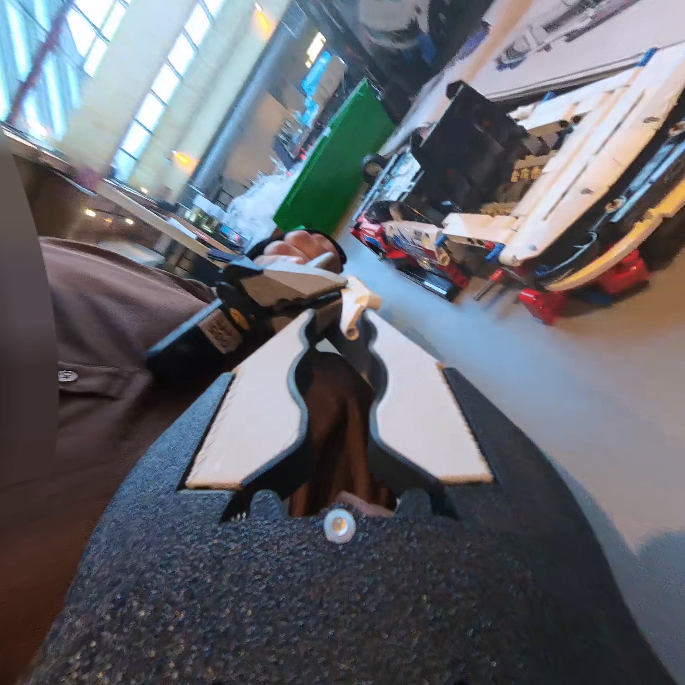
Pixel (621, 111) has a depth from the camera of 12.3 cm.
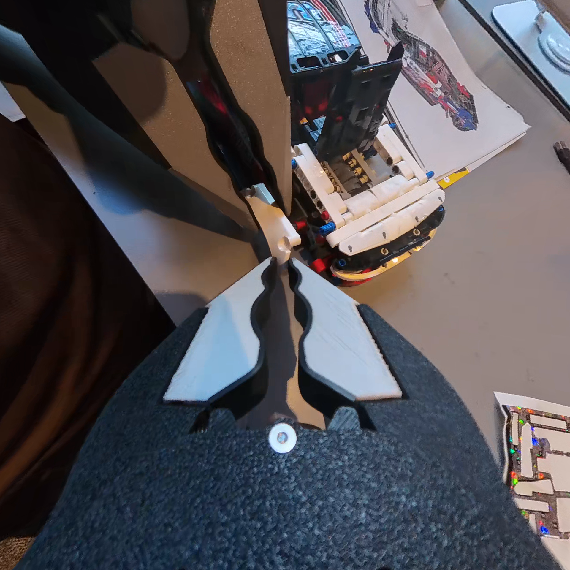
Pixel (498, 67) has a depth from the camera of 34.0 cm.
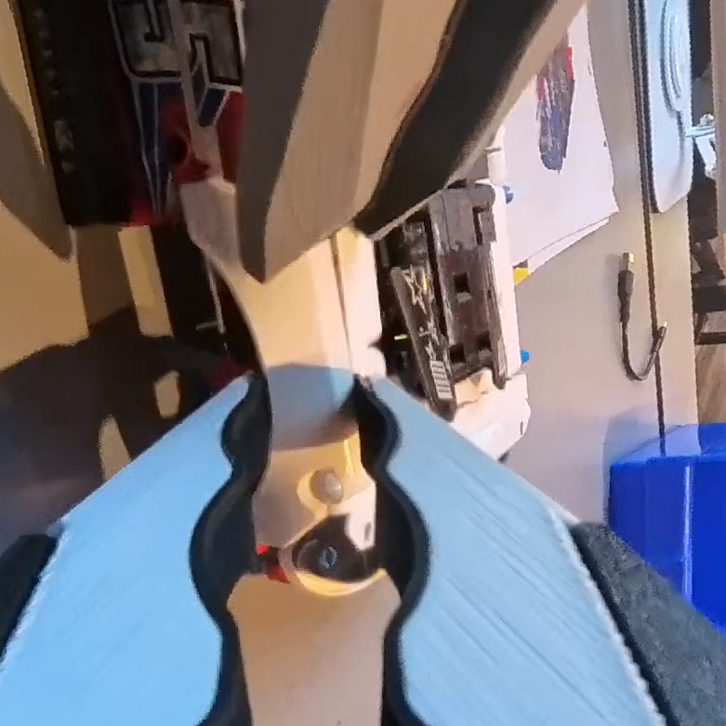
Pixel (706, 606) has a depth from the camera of 71.8 cm.
